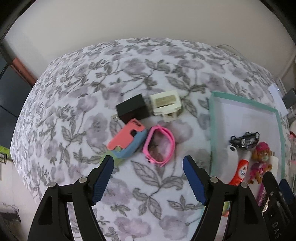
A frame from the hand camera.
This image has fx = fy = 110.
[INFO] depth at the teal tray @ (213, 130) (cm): 17.3
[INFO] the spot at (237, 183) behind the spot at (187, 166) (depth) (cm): 2.8
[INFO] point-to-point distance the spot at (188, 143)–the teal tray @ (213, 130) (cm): 5.1
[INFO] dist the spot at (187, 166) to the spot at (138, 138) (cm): 10.1
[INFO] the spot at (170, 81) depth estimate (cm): 24.0
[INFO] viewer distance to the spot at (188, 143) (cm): 18.9
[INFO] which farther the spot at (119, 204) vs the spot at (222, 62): spot at (222, 62)
